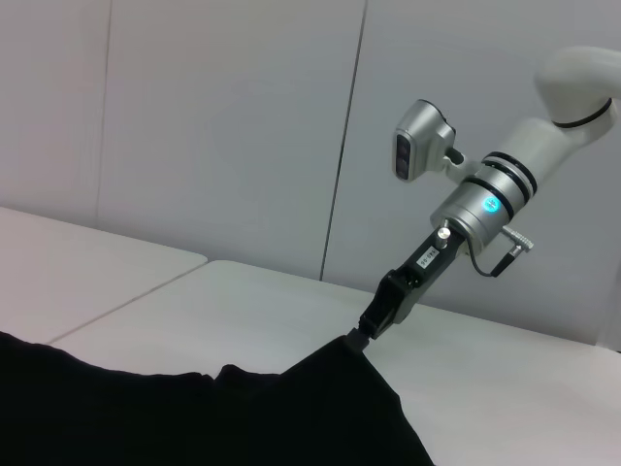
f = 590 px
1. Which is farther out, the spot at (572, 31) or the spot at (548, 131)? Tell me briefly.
the spot at (572, 31)
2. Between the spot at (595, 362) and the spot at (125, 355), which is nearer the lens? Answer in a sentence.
That would be the spot at (125, 355).
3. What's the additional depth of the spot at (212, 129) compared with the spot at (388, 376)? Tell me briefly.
Around 29.1 centimeters deeper.
